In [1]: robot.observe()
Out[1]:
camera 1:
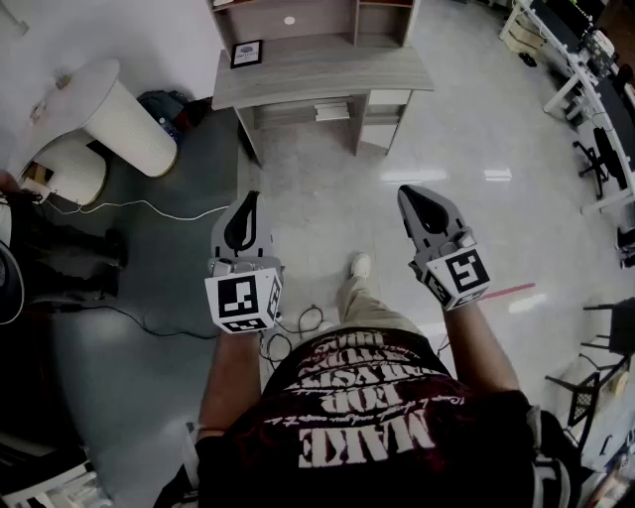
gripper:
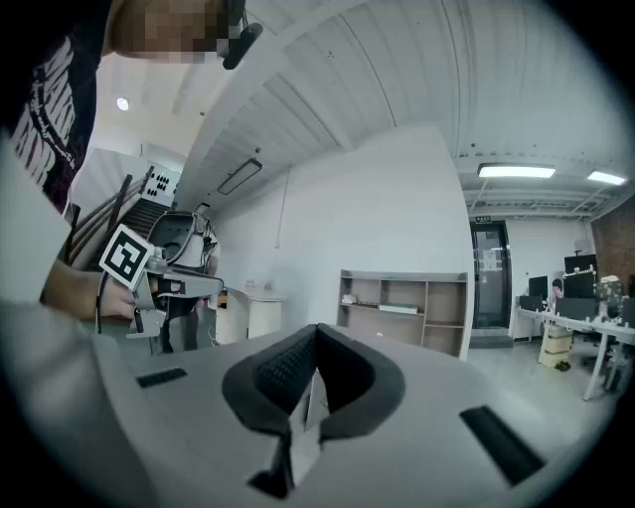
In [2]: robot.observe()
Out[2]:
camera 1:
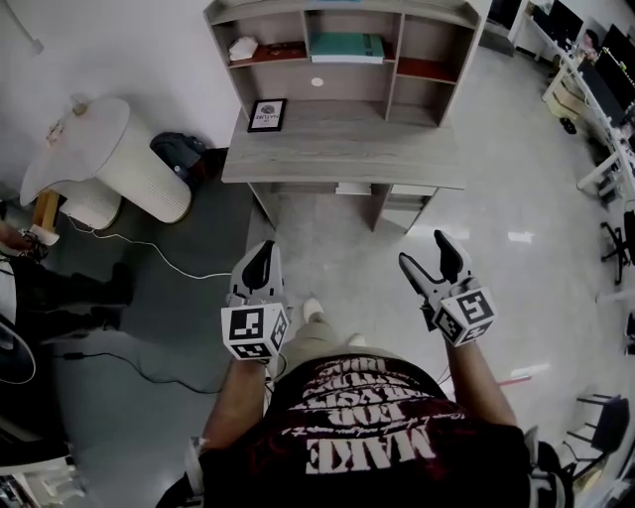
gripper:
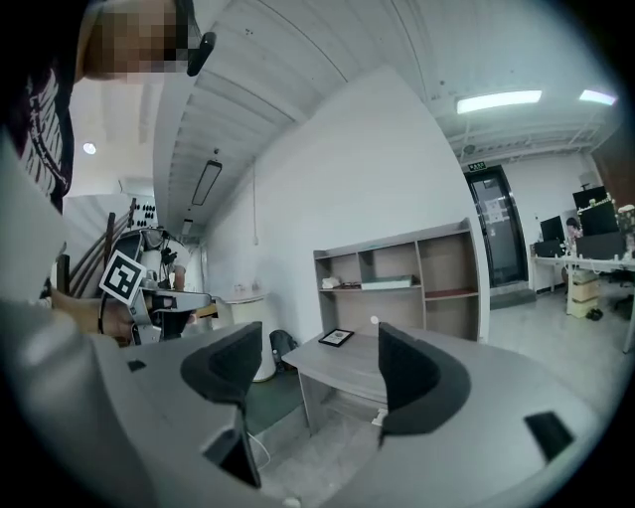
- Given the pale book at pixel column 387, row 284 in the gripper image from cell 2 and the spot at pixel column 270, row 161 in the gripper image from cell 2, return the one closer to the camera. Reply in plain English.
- In the depth comparison of the pale book at pixel column 387, row 284 in the gripper image from cell 2 and the spot at pixel column 270, row 161 in the gripper image from cell 2, the closer one is the pale book at pixel column 387, row 284 in the gripper image from cell 2.
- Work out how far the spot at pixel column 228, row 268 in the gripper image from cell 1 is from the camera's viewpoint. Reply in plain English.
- Along the camera's viewing axis, the spot at pixel column 228, row 268 in the gripper image from cell 1 is 8.8 ft out.
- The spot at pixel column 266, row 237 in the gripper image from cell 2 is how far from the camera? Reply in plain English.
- The distance between the lens and the spot at pixel column 266, row 237 in the gripper image from cell 2 is 5.2 ft.
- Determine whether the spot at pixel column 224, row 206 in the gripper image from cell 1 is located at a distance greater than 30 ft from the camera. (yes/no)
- No
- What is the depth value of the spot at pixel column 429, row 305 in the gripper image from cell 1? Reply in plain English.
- The image puts the spot at pixel column 429, row 305 in the gripper image from cell 1 at a depth of 2.8 ft.
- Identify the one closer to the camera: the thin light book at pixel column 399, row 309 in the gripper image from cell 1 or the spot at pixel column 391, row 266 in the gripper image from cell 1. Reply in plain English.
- Comparing the thin light book at pixel column 399, row 309 in the gripper image from cell 1 with the spot at pixel column 391, row 266 in the gripper image from cell 1, the nearer to the camera is the thin light book at pixel column 399, row 309 in the gripper image from cell 1.
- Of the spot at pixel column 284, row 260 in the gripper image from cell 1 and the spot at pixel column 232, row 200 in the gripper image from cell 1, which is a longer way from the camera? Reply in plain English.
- Out of the spot at pixel column 284, row 260 in the gripper image from cell 1 and the spot at pixel column 232, row 200 in the gripper image from cell 1, the one further from the camera is the spot at pixel column 232, row 200 in the gripper image from cell 1.
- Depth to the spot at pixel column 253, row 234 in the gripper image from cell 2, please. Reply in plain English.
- In camera coordinates, the spot at pixel column 253, row 234 in the gripper image from cell 2 has a depth of 5.8 ft.
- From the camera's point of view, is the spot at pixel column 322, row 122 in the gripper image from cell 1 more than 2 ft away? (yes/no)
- Yes
